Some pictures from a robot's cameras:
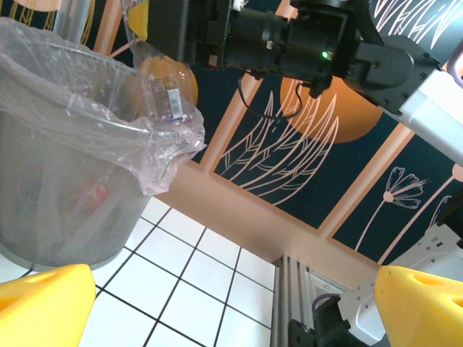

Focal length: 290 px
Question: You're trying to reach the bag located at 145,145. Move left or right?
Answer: left

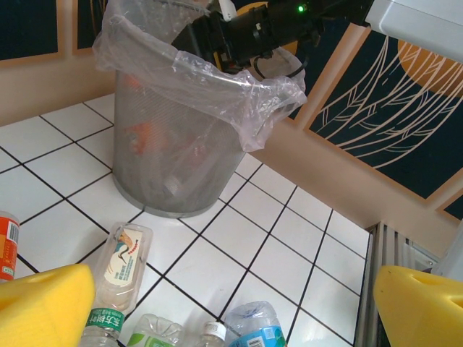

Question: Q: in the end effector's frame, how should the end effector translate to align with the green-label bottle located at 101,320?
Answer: left: 141 millimetres; down: 205 millimetres

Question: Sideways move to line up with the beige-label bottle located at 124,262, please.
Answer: left: 132 millimetres

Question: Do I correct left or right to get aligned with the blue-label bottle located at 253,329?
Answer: right

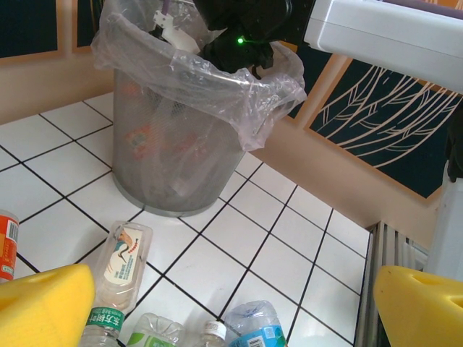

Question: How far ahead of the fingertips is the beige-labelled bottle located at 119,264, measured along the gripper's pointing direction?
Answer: 191 millimetres

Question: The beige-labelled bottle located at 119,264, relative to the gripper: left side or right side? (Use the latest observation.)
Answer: left

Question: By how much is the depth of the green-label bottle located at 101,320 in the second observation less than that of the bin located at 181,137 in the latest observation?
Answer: 74 millimetres

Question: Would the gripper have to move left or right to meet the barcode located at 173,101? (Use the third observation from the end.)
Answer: left

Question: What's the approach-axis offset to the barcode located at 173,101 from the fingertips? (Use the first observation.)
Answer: 427 millimetres

